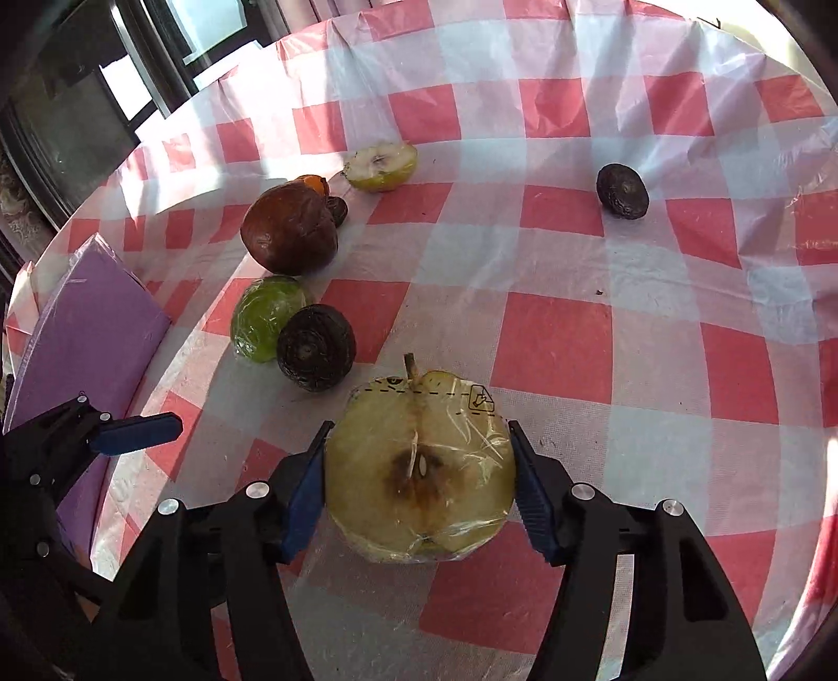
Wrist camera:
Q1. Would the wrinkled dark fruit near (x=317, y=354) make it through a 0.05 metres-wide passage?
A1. Yes.

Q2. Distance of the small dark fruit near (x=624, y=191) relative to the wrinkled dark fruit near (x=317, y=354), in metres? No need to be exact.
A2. 0.21

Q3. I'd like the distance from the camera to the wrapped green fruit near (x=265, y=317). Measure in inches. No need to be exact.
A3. 6

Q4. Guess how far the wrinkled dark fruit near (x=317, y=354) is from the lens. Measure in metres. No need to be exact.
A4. 0.15

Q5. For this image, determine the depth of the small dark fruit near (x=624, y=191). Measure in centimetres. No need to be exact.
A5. 16

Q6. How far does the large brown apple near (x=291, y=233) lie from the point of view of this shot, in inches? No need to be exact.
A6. 7

